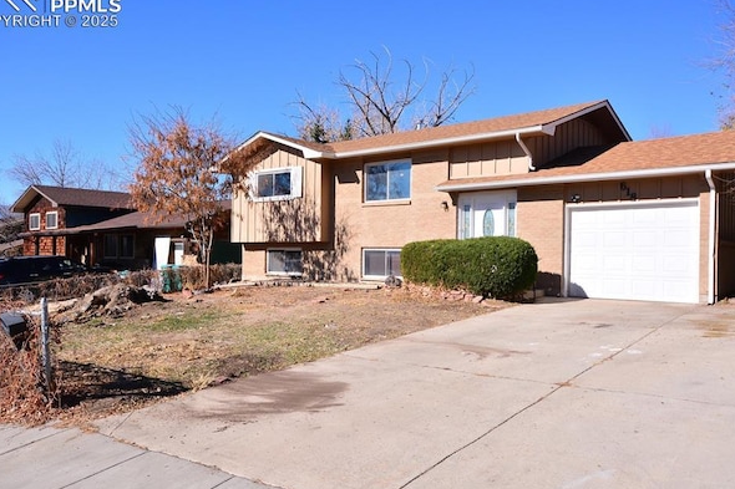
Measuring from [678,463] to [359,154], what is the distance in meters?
15.4

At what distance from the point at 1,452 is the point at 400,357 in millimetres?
4710

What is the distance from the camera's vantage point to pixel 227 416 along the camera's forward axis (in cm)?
577

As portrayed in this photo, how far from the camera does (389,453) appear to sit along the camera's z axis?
182 inches

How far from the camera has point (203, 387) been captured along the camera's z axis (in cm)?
680

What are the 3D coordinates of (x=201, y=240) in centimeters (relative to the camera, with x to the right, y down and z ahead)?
(-604, -14, 2106)

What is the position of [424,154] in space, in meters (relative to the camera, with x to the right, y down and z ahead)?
(1.73, -2.73, 17.74)

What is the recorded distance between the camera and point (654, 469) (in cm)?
406

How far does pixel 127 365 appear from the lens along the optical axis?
8037mm

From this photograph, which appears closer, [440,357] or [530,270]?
[440,357]

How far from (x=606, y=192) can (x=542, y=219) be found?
166cm

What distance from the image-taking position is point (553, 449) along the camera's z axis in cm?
450

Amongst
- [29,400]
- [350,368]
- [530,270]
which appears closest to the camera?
[29,400]

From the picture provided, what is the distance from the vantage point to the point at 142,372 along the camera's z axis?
7559mm

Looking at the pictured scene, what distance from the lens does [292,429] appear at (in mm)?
5284

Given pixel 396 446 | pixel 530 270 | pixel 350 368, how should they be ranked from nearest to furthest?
pixel 396 446 → pixel 350 368 → pixel 530 270

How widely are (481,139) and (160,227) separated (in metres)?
18.1

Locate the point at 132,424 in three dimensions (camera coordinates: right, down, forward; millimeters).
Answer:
(-2289, 1760, 5632)

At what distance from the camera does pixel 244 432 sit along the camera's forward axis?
17.3 feet

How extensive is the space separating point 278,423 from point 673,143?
44.1 feet

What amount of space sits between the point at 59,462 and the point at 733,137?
1512 cm

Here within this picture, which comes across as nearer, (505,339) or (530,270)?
(505,339)
